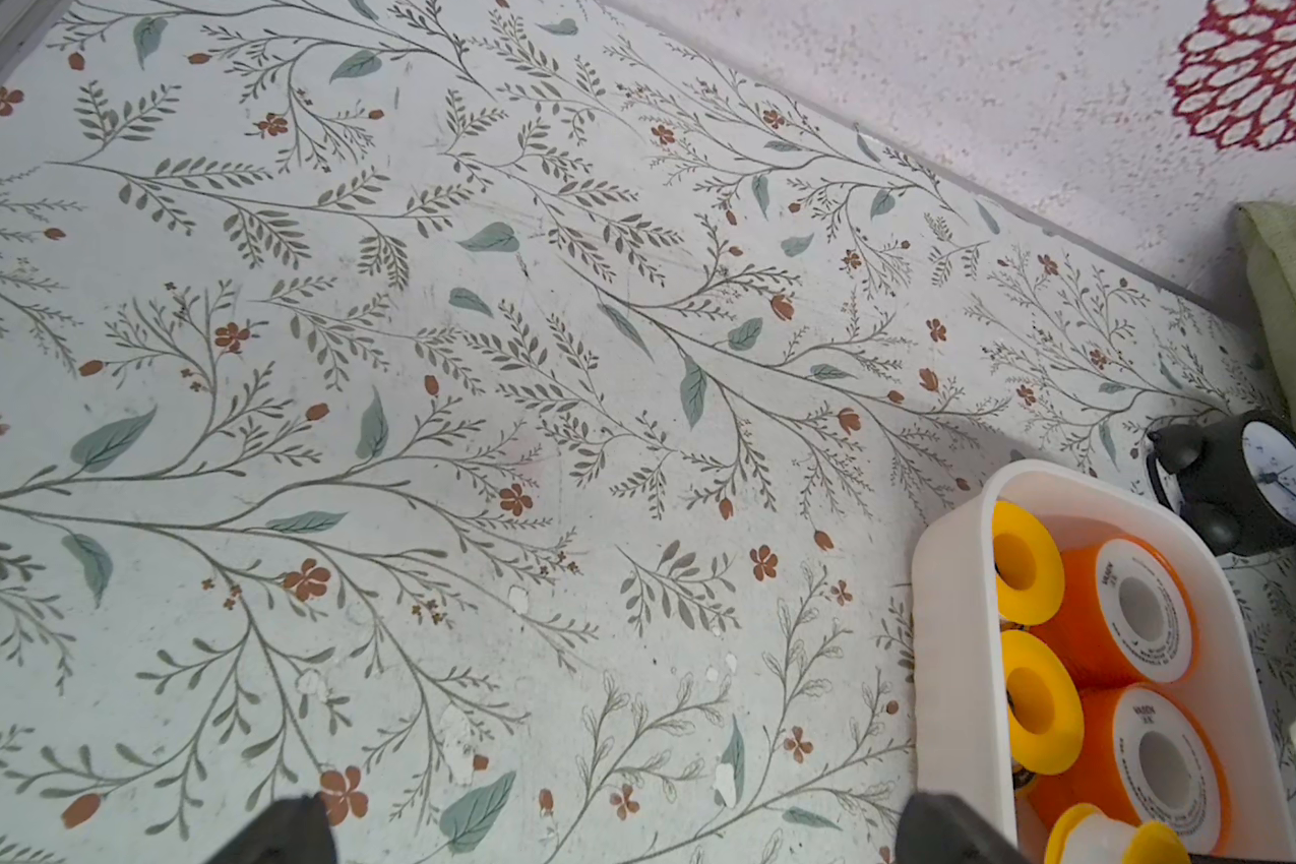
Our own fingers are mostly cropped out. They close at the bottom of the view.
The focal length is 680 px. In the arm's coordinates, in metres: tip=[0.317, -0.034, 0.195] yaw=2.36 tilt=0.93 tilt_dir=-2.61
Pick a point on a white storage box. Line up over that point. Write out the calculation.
White storage box: pixel (1084, 509)
Spot straight below the gripper: (471, 795)
Gap right in the picture ≈ 0.303 m
Gap up in the picture ≈ 0.125 m
Picture right, in the arm's axes = (cos(yaw), sin(yaw)) = (cos(2.36), sin(2.36)) = (-0.710, 0.704)
Picture up, in the arm's axes = (-sin(yaw), cos(yaw)) = (-0.704, -0.710)
Move = gap right * picture right + gap up * picture up = 0.303 * (-0.710, 0.704) + 0.125 * (-0.704, -0.710) = (-0.303, 0.125) m
New position = tip + move = (0.317, -0.034) + (-0.303, 0.125) = (0.014, 0.091) m
Length of the move = sqrt((-0.303)^2 + 0.125^2) = 0.328 m
Lined up before the move (within 0.02 m)? 0.328 >= 0.02, so no
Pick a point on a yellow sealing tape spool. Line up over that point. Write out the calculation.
Yellow sealing tape spool: pixel (1030, 581)
Spot straight below the gripper: (471, 795)
Gap right in the picture ≈ 0.256 m
Gap up in the picture ≈ 0.085 m
Picture right, in the arm's axes = (cos(yaw), sin(yaw)) = (cos(2.36), sin(2.36)) = (-0.710, 0.704)
Picture up, in the arm's axes = (-sin(yaw), cos(yaw)) = (-0.704, -0.710)
Move = gap right * picture right + gap up * picture up = 0.256 * (-0.710, 0.704) + 0.085 * (-0.704, -0.710) = (-0.242, 0.120) m
New position = tip + move = (0.317, -0.034) + (-0.242, 0.120) = (0.075, 0.086) m
Length of the move = sqrt((-0.242)^2 + 0.120^2) = 0.270 m
Lined up before the move (within 0.02 m)? 0.270 >= 0.02, so no
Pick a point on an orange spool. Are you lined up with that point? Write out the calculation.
Orange spool: pixel (1118, 632)
Spot straight below the gripper: (471, 795)
Gap right in the picture ≈ 0.297 m
Gap up in the picture ≈ 0.063 m
Picture right, in the arm's axes = (cos(yaw), sin(yaw)) = (cos(2.36), sin(2.36)) = (-0.710, 0.704)
Picture up, in the arm's axes = (-sin(yaw), cos(yaw)) = (-0.704, -0.710)
Move = gap right * picture right + gap up * picture up = 0.297 * (-0.710, 0.704) + 0.063 * (-0.704, -0.710) = (-0.255, 0.164) m
New position = tip + move = (0.317, -0.034) + (-0.255, 0.164) = (0.062, 0.130) m
Length of the move = sqrt((-0.255)^2 + 0.164^2) = 0.303 m
Lined up (within 0.02 m)? 0.303 >= 0.02, so no
